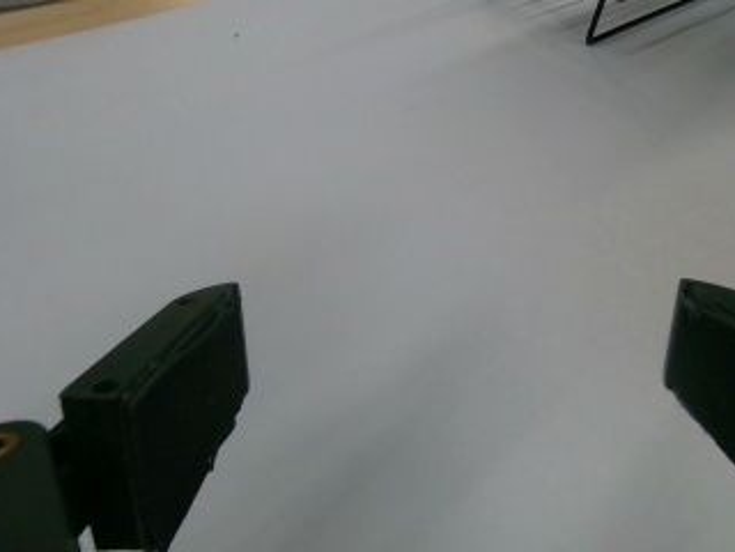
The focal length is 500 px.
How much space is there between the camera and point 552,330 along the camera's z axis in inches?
7.48

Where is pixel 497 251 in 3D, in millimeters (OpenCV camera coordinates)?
(57, -11, 215)

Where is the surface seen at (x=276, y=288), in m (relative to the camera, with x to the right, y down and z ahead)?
(-0.035, 0.005, 0.201)

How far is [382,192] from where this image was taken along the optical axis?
238 mm

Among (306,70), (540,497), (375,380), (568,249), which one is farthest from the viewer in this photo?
(306,70)

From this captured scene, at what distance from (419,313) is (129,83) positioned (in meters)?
0.22

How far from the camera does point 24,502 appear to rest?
54 millimetres

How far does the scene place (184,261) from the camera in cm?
20.8

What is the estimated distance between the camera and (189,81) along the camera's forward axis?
0.29m

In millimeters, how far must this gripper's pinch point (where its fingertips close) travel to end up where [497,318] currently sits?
87

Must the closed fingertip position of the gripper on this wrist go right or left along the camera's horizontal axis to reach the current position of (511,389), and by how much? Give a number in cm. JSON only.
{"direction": "right", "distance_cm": 3.3}

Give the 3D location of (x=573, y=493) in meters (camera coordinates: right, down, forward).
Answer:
(0.065, 0.068, 0.152)

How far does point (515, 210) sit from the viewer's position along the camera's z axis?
0.23 metres

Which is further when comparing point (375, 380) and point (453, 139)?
point (453, 139)

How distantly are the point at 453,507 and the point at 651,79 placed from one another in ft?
1.00

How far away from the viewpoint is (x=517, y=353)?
0.602 ft

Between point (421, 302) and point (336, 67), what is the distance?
181 millimetres

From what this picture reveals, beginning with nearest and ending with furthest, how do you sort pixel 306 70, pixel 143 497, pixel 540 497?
1. pixel 143 497
2. pixel 540 497
3. pixel 306 70

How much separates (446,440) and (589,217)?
0.13 meters

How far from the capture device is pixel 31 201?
0.23m

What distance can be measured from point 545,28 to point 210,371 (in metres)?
0.37

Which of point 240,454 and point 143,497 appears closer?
point 143,497

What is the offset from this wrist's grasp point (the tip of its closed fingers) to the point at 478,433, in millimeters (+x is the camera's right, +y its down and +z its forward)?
(19, 45, 51)

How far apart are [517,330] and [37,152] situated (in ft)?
0.78

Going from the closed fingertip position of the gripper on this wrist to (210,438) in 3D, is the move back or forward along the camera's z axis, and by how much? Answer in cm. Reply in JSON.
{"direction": "back", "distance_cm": 3.3}

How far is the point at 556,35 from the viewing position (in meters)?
0.35

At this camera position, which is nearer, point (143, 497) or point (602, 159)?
point (143, 497)
